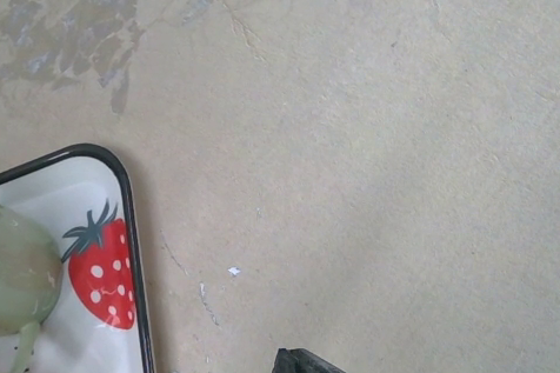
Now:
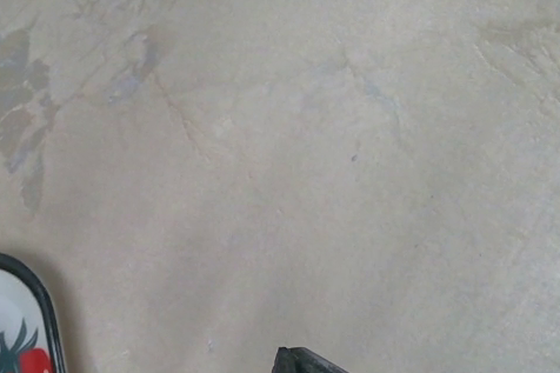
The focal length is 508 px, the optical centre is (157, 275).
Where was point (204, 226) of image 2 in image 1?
[257, 115]
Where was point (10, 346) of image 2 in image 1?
[95, 221]
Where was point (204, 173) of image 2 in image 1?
[259, 71]
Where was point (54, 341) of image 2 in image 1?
[130, 215]
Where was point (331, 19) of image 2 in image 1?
out of view
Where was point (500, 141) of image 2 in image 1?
[538, 13]
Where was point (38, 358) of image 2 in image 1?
[116, 229]
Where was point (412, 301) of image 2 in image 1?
[441, 164]
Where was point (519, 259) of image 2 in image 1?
[550, 118]
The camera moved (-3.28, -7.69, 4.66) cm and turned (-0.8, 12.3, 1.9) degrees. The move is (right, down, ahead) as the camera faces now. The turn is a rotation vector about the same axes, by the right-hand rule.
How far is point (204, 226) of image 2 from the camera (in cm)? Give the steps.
Match in image 1: (257, 115)
Lens distortion: small
With the camera's turn undone = (257, 115) rotated by (0.8, -12.3, -1.9) degrees = (142, 109)
Disparity in y = 109 − 226 = -117 px
Pixels from centre = 109 − 275 = -166 px
Depth = (focal length × move down − pixels from centre × move ahead) ÷ disparity = (508 × (-7.69) − (-166) × 4.66) ÷ (-117) = (-3906.52 − (-773.56)) ÷ (-117) = -3132.96 ÷ (-117) = 26.8 cm
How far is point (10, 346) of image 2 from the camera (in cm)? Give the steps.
Match in image 1: (95, 221)
Lens distortion: small
With the camera's turn undone = (95, 221) rotated by (0.8, -12.3, -1.9) degrees = (-23, 215)
Disparity in y = 215 − 346 = -131 px
Pixels from centre = 215 − 275 = -60 px
Depth = (focal length × move down − pixels from centre × move ahead) ÷ disparity = (508 × (-7.69) − (-60) × 4.66) ÷ (-131) = (-3906.52 − (-279.6)) ÷ (-131) = -3626.92 ÷ (-131) = 27.7 cm
